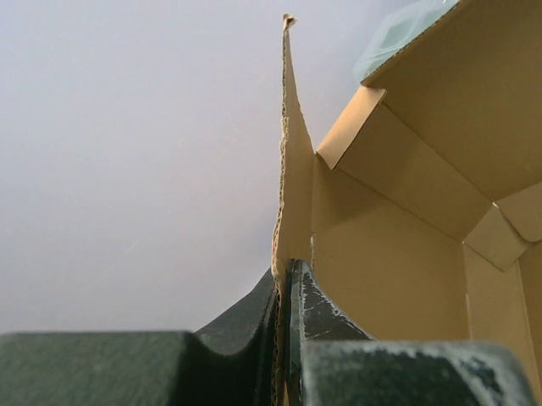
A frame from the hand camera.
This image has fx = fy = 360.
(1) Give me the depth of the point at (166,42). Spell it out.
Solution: fifty-eight centimetres
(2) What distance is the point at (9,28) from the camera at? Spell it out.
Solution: fifty-one centimetres
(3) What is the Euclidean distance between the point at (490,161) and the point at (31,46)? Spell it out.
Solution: fifty-nine centimetres
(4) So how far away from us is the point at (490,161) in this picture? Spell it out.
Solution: thirty-two centimetres
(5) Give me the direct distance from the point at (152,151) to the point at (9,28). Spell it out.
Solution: twenty-three centimetres
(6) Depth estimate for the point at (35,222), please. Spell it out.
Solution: fifty-seven centimetres
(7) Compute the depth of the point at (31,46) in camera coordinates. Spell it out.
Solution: fifty-two centimetres
